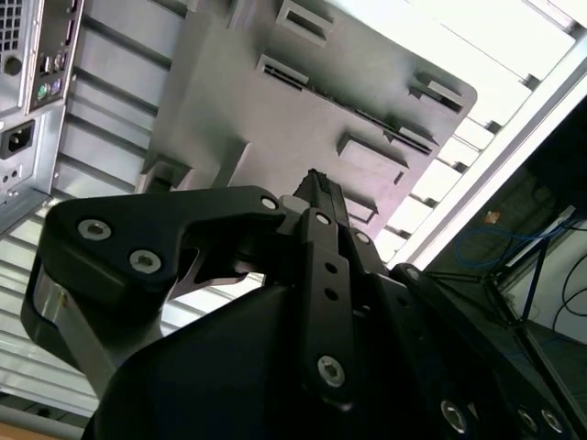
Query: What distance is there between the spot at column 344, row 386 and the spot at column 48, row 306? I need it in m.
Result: Roughly 0.067 meters in a straight line.
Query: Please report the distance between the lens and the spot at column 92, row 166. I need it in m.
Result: That's 0.321 meters.
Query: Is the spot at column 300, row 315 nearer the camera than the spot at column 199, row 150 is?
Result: Yes
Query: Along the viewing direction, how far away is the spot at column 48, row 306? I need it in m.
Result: It's about 0.080 meters away.
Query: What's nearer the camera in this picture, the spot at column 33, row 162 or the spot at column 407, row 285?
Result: The spot at column 407, row 285, I think.
